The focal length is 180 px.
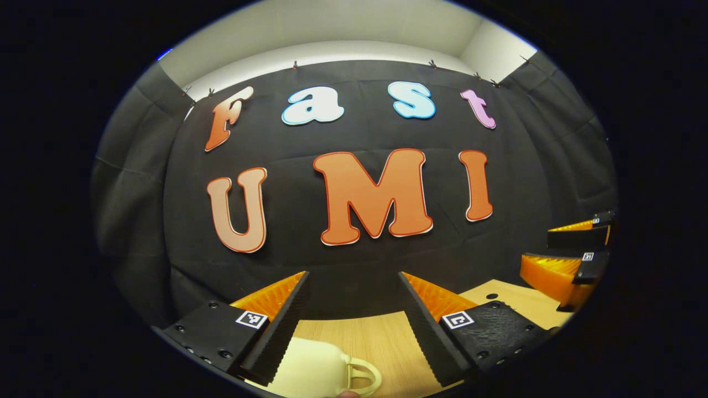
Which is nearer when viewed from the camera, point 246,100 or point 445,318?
point 445,318

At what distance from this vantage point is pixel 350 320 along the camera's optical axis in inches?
23.22

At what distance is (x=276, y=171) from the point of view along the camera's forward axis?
0.561 m

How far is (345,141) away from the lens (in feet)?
1.898

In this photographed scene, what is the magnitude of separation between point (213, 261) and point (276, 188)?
1.536ft

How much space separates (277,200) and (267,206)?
43 mm

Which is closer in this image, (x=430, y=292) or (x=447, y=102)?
(x=430, y=292)

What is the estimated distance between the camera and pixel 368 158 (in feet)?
1.906

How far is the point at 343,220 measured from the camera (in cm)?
56.9

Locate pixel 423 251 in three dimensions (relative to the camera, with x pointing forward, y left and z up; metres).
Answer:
(0.595, -0.260, -0.206)

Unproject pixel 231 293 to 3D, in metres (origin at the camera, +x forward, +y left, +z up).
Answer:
(0.534, 0.528, -0.449)

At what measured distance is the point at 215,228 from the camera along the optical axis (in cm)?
54.1

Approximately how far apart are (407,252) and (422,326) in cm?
55.9

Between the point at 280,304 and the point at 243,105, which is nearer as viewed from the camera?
the point at 280,304

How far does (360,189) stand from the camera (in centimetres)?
57.2

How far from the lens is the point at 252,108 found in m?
0.569

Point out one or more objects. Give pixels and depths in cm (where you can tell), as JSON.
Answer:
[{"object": "wooden table", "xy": [381, 331], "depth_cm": 47.9}, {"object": "looped handle", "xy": [357, 373]}, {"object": "cream suitcase", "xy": [312, 367]}, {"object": "black cloth wall", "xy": [354, 265], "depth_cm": 57.7}]

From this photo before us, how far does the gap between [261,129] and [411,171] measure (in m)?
0.596
